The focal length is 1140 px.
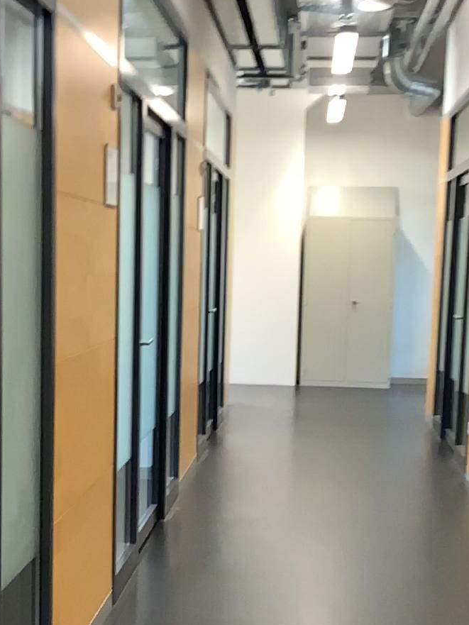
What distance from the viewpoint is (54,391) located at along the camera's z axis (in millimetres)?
3516

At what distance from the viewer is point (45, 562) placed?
347 centimetres

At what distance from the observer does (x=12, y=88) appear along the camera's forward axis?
134 inches

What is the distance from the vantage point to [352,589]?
472 cm

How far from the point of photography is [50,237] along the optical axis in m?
3.48

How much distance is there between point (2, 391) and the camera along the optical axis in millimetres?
2838

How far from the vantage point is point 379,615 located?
439 centimetres

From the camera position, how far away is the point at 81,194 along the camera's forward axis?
361 centimetres
